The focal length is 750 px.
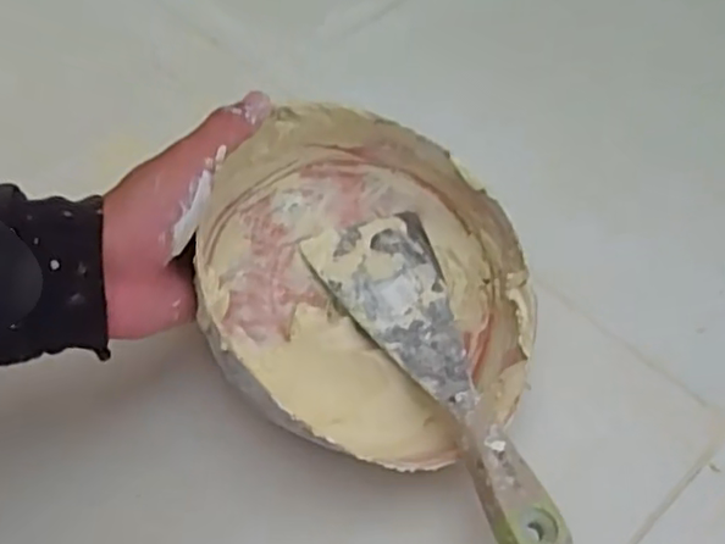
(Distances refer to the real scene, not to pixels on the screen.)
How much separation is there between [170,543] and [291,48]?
1.322 ft

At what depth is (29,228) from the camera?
1.037 feet

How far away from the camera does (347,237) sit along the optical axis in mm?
419

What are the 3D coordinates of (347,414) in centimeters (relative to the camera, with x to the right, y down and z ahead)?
(-0.8, 7.3, 38.4)

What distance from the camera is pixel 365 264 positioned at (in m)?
0.411

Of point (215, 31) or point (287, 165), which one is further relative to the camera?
point (215, 31)

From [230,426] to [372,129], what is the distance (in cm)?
18.1

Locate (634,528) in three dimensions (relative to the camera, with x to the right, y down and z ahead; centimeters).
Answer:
(13.5, 12.7, 37.2)

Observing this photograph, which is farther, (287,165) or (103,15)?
(103,15)

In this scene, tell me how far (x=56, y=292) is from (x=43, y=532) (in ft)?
0.511

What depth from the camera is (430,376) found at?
14.71 inches

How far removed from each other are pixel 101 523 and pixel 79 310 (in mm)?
139

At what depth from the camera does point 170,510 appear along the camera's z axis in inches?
15.67

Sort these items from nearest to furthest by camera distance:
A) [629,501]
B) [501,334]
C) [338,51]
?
[629,501]
[501,334]
[338,51]

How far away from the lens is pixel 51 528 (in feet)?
1.309

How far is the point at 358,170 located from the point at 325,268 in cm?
7.1

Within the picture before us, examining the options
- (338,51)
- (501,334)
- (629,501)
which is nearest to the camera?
(629,501)

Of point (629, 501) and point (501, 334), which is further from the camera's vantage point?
point (501, 334)

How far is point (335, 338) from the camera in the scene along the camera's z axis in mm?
389

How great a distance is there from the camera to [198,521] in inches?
15.55

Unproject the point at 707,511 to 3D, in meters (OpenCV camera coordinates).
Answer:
(0.173, 0.121, 0.378)

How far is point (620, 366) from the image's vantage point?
42.3 cm

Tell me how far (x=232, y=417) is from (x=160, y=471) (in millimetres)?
48
